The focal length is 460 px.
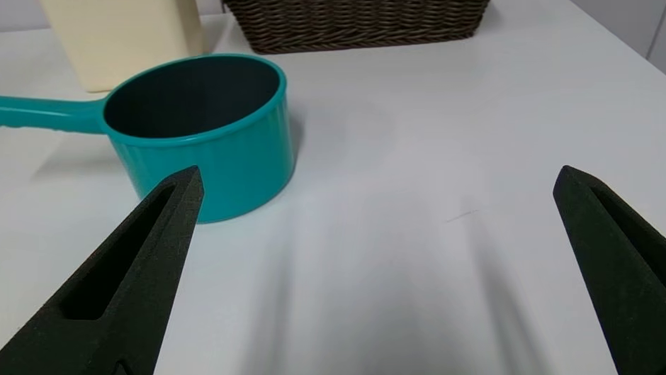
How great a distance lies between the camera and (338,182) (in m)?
0.280

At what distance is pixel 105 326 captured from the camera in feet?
0.245

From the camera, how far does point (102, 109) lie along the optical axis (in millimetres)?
245

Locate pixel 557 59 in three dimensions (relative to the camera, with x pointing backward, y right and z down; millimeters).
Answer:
(-387, 190, -108)

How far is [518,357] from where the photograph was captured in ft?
0.586

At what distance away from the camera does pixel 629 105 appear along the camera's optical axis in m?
0.321

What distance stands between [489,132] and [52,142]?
0.319 meters

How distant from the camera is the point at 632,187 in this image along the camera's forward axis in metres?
0.253

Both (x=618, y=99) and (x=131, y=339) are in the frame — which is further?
(x=618, y=99)

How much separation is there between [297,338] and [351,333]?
23 millimetres

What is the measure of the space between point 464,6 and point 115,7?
29.7cm

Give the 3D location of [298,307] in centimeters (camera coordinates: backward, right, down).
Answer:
(-20.6, -1.6, 5.4)

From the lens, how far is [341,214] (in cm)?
25.5

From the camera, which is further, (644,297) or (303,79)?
(303,79)

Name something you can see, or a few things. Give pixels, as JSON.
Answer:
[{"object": "teal pot", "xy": [199, 130]}]

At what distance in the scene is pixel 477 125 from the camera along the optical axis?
1.046ft

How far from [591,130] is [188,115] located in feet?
0.867
